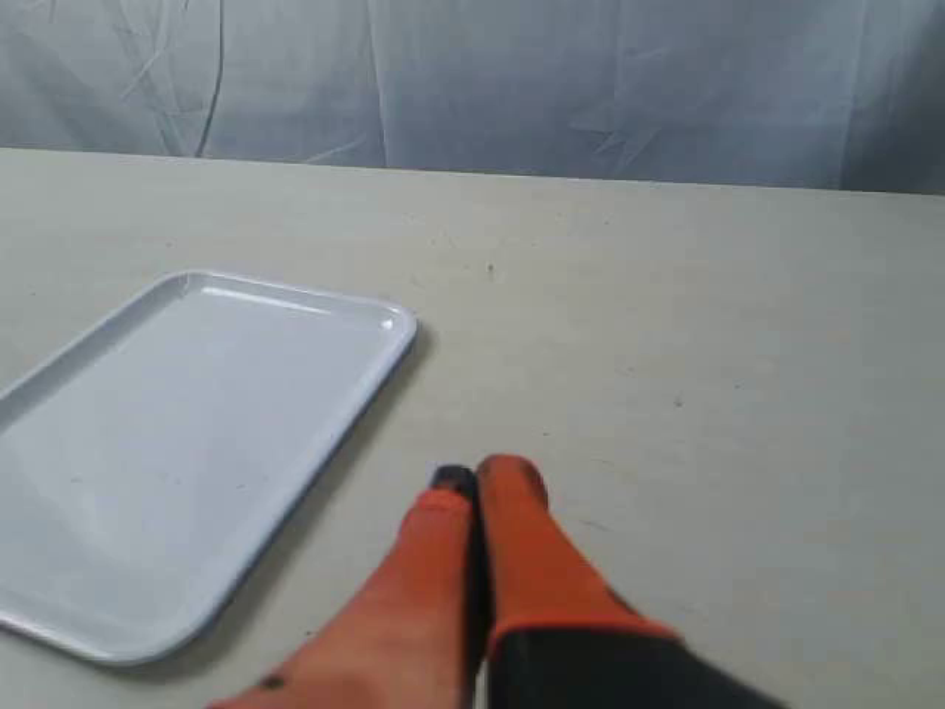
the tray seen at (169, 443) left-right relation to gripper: Left.
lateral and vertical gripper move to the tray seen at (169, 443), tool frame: Left by 15.9 cm; down by 12.1 cm.
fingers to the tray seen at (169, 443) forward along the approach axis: 24.2 cm.
